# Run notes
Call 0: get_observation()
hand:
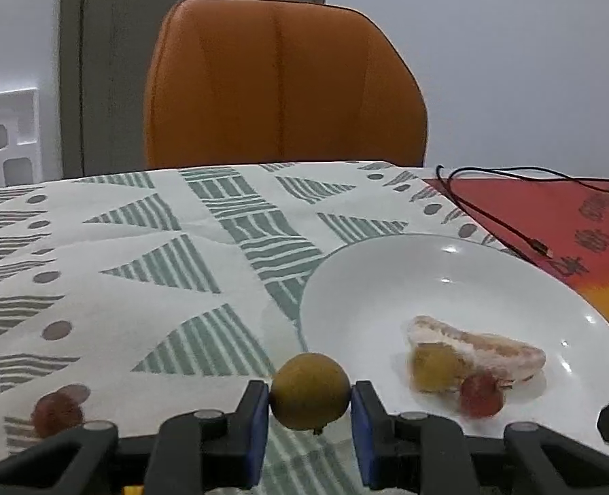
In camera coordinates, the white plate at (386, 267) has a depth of 32.5 cm.
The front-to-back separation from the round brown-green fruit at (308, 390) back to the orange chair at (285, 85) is 63.4 cm.
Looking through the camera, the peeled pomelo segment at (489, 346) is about 27.3 cm away.
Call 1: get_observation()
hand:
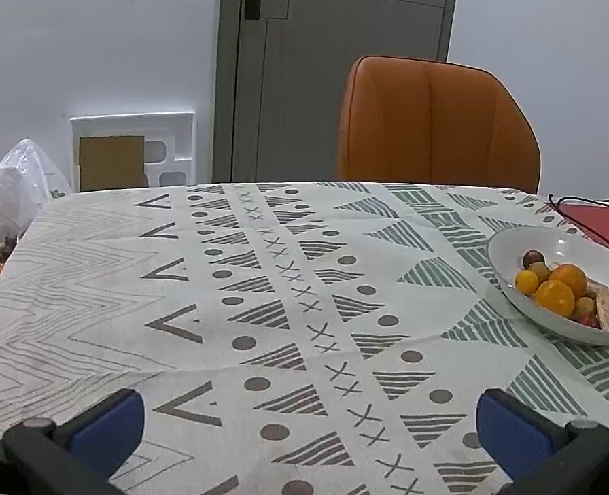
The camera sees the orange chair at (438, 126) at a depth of 99.6 cm.
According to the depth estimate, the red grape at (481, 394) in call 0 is 24.0 cm from the camera.
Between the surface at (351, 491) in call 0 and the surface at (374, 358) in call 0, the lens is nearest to the surface at (351, 491) in call 0.
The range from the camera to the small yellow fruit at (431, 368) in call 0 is 26.0 cm.
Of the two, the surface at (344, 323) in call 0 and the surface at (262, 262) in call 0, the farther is the surface at (262, 262) in call 0.
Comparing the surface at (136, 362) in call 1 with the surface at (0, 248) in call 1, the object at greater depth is the surface at (0, 248) in call 1.
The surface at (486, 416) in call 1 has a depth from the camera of 13.1 cm.
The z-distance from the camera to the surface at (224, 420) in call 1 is 31.1 cm.
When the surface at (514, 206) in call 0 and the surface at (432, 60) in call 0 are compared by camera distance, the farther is the surface at (432, 60) in call 0.
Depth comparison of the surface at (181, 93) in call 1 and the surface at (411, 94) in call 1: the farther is the surface at (181, 93) in call 1.
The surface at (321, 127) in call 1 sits 190.2 cm from the camera.
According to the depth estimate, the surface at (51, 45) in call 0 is 134.3 cm from the camera.
